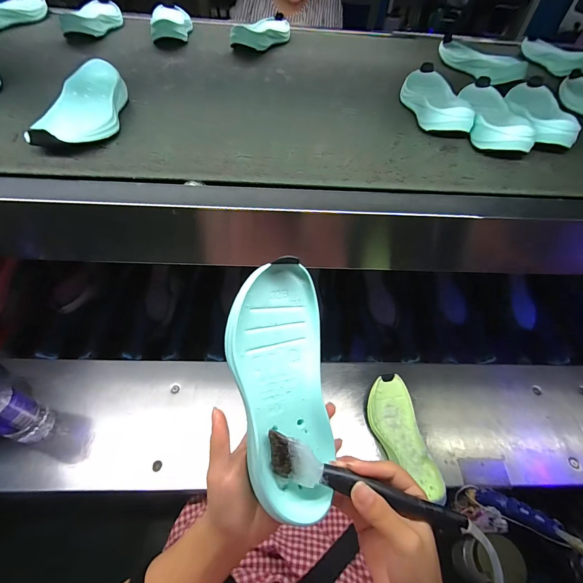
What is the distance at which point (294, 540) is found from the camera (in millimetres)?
495

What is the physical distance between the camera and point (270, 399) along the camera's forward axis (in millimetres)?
279

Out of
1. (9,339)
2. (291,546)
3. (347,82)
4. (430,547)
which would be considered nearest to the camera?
(430,547)

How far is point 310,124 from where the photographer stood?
0.498 meters

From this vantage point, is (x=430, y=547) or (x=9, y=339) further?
(x=9, y=339)

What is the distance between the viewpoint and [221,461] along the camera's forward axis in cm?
25.5

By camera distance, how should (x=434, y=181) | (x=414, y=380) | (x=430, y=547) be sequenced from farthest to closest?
(x=414, y=380), (x=434, y=181), (x=430, y=547)

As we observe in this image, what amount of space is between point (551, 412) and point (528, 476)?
0.161 m

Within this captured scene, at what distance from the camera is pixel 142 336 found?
76.9cm

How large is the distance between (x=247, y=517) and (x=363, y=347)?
0.601 m

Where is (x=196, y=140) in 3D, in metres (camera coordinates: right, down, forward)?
(-0.138, -0.219, 0.452)

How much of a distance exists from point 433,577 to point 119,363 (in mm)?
623

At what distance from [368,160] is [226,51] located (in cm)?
49.5

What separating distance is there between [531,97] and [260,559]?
92.4 cm

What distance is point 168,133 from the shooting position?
455mm

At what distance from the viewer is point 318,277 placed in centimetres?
85.0

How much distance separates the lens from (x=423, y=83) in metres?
0.579

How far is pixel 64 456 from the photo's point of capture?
566 millimetres

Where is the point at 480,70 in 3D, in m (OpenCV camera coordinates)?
(0.411, -0.480, 0.679)

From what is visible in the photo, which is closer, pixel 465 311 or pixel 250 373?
pixel 250 373

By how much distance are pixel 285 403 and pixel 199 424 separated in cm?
41.4

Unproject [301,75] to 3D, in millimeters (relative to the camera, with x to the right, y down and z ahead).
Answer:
(20, -438, 631)

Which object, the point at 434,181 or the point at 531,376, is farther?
the point at 531,376
